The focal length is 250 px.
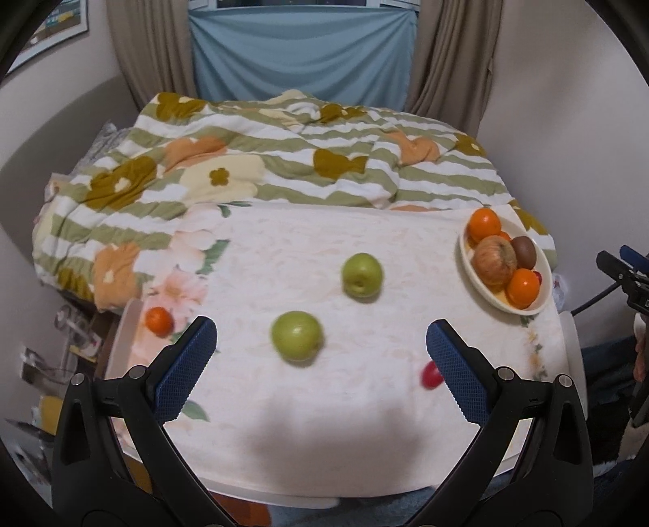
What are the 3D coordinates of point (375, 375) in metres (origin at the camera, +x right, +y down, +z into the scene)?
(0.058, 0.142, 0.248)

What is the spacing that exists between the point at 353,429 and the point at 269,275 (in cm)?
21.7

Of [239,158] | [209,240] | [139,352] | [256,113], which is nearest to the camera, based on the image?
[139,352]

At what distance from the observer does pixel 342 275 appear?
0.296m

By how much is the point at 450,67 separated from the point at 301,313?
4.800 feet

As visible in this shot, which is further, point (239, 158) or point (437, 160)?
point (437, 160)

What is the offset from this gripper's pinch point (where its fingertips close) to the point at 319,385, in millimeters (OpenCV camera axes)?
(-4, 113, 111)

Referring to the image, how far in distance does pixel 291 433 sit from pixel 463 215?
1.505ft

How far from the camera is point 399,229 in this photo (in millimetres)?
384

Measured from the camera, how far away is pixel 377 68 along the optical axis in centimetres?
117.2

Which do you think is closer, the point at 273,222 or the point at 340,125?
the point at 273,222

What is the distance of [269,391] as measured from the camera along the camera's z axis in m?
0.234

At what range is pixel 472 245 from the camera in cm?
35.8

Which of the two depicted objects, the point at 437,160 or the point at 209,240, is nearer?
the point at 209,240

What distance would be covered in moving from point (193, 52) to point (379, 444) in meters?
1.823

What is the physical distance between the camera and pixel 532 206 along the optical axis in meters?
0.776

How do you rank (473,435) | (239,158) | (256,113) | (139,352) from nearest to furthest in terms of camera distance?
(473,435) < (139,352) < (239,158) < (256,113)

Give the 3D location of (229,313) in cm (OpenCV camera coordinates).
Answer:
(-11.6, 8.1, 28.8)

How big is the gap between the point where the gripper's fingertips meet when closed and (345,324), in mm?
169

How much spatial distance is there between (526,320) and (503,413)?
36.5 cm

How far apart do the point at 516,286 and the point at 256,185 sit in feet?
2.304

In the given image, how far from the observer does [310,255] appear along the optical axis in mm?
348

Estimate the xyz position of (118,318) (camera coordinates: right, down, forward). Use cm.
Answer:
(-75.7, 25.8, 66.6)

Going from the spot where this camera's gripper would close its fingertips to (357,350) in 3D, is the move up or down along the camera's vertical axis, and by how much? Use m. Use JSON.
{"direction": "down", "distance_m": 0.082}

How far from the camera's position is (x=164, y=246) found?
0.568 m

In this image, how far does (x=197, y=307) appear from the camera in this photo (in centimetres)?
29.0

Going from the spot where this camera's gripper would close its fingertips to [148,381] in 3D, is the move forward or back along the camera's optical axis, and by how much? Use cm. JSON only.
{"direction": "back", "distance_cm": 7.4}
